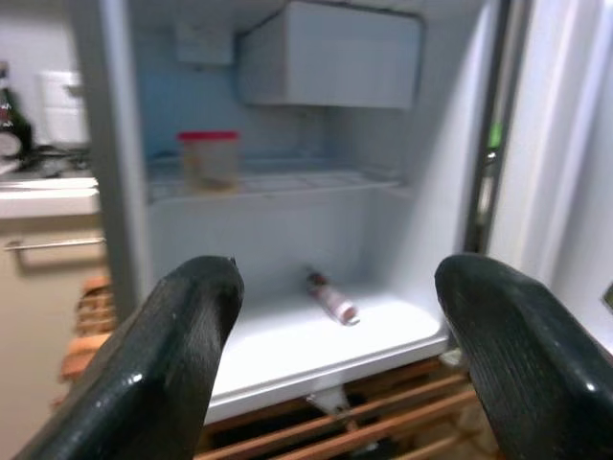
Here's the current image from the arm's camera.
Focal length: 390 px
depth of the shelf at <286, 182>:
537 millimeters
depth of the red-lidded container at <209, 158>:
430 millimeters
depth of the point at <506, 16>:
409 millimeters
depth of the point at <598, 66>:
346 millimeters
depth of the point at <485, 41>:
427 millimeters
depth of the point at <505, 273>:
82 millimeters
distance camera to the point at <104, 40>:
272 millimeters
